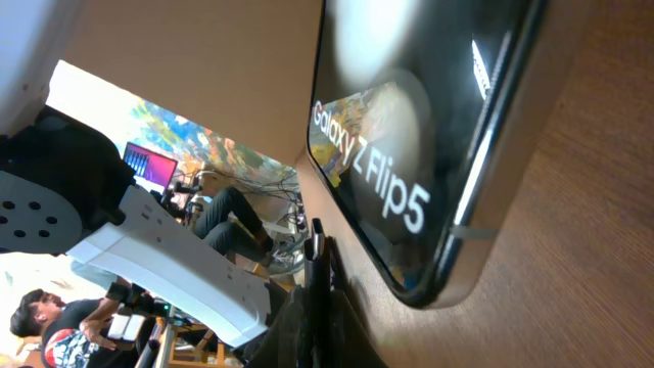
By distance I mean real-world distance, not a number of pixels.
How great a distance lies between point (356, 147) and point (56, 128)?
284 mm

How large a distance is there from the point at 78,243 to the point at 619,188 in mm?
421

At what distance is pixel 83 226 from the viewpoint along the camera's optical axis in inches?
9.18

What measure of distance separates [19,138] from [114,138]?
225.1 cm

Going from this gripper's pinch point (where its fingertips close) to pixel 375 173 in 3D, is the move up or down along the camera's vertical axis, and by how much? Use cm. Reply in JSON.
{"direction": "up", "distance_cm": 3.7}

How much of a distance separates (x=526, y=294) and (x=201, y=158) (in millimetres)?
2287

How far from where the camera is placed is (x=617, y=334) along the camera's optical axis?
9.17 inches

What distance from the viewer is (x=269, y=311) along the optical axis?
369 millimetres

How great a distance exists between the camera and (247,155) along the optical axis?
2.380 metres

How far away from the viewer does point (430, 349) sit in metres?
0.352

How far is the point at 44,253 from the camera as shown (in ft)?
0.766

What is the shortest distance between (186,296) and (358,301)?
0.255 m

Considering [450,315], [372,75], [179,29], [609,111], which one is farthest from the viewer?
[179,29]

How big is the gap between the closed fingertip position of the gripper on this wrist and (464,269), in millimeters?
60

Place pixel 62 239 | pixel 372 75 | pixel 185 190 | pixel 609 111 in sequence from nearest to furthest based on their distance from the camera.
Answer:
pixel 372 75, pixel 62 239, pixel 609 111, pixel 185 190

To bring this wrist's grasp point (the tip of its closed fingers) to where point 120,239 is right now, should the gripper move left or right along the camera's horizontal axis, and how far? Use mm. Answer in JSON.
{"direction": "left", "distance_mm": 160}

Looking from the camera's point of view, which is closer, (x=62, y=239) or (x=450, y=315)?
(x=62, y=239)

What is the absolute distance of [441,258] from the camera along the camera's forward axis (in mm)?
42

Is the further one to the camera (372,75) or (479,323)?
(479,323)

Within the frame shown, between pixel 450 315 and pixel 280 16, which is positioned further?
pixel 280 16

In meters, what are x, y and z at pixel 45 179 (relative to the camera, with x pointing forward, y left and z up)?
(0.213, 0.180, 0.002)

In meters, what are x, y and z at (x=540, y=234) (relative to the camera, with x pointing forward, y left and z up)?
(0.300, -0.197, -0.047)

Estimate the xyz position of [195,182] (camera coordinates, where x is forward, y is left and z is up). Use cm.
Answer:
(213.6, 82.7, 0.2)

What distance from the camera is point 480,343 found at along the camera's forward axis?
0.310m

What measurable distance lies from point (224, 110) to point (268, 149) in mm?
149

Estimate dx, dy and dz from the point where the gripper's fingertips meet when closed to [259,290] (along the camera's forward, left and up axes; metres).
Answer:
(0.282, 0.074, -0.088)

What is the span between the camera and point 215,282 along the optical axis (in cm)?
31.6
